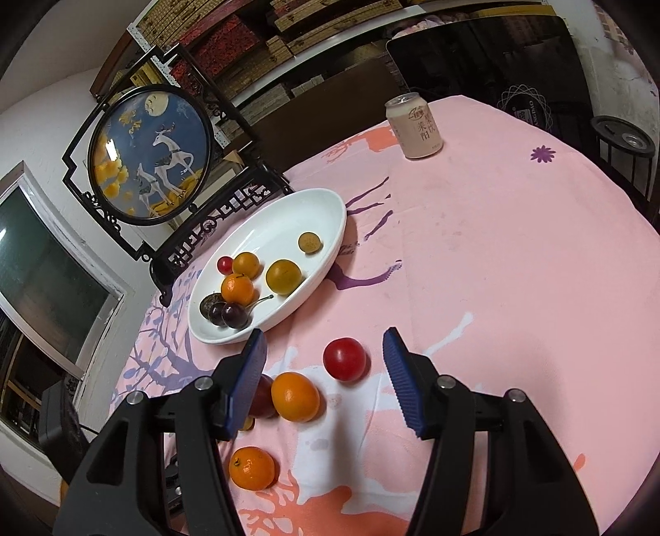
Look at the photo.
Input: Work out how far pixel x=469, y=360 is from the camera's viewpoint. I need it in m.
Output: 0.136 m
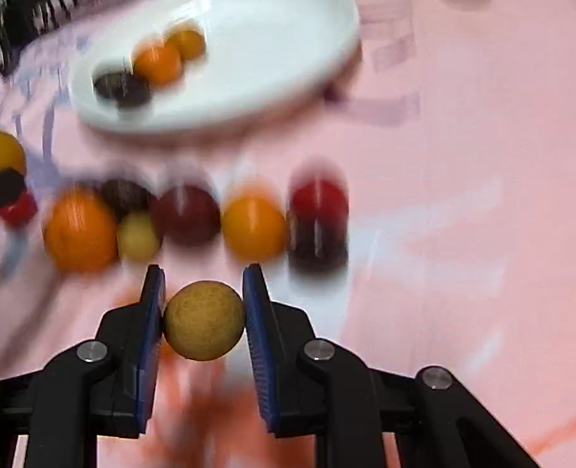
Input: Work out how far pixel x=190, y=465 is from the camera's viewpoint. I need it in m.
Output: 0.143 m
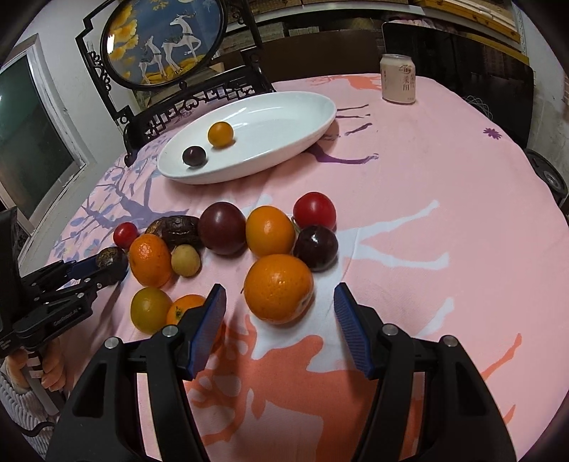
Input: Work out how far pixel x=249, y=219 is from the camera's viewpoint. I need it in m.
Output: 0.154 m
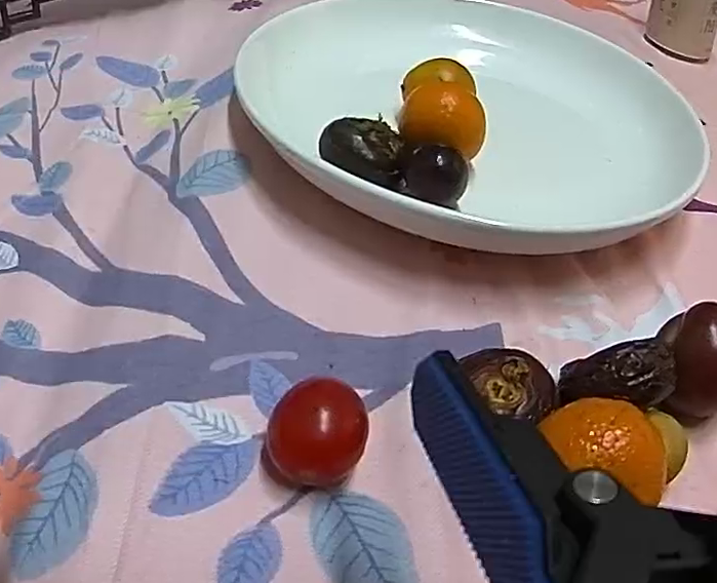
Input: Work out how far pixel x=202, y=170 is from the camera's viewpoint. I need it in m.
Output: 0.280 m
